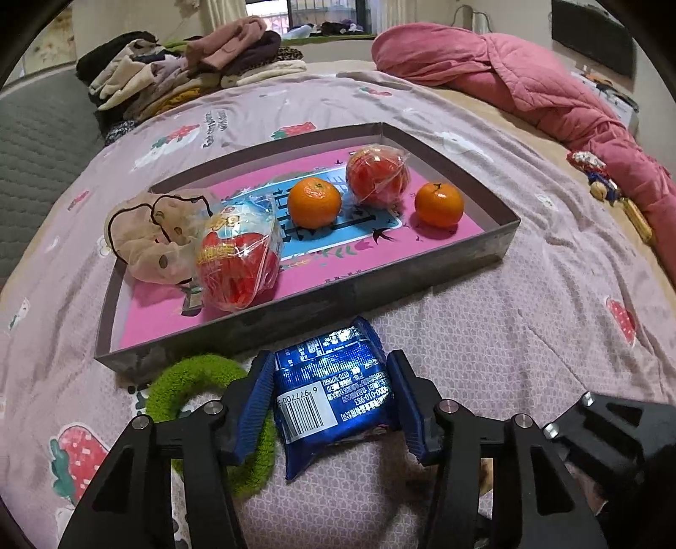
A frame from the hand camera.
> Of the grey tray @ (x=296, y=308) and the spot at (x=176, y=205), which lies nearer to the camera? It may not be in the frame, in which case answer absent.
The grey tray @ (x=296, y=308)
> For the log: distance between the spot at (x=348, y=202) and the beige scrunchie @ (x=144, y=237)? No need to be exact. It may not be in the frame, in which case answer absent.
Approximately 168 millimeters
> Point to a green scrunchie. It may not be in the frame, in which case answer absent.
(x=199, y=380)
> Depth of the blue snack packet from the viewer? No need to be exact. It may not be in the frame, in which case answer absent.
Approximately 105 millimeters
